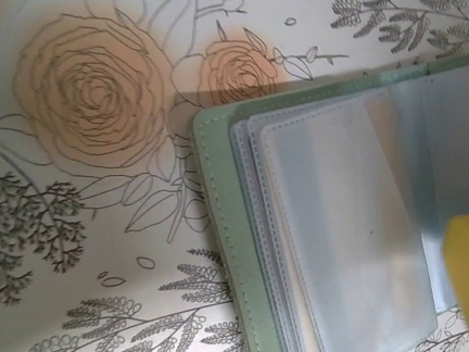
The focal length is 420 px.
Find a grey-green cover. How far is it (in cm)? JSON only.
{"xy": [222, 218], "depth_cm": 12.4}
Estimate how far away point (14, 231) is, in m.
0.103
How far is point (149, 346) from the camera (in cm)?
12.3
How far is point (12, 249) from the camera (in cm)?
10.3
